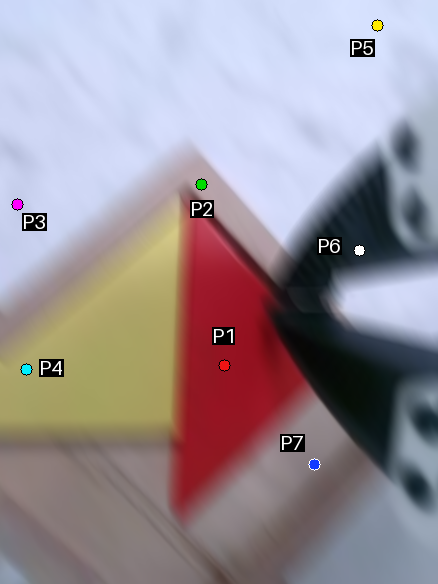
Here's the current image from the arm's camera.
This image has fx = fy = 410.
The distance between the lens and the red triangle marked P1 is 14.1 centimeters.
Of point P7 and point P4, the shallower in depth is point P4.
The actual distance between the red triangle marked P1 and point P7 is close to 5.3 centimeters.
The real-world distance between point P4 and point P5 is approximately 18.3 centimeters.
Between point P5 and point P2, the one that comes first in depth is point P2.
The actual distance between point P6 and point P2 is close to 6.7 centimeters.
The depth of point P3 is 14.0 centimeters.
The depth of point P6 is 9.1 centimeters.
